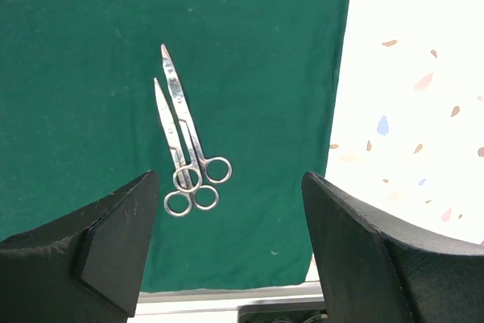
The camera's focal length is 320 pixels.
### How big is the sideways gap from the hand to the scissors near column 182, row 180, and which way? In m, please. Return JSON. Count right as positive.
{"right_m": -0.046}

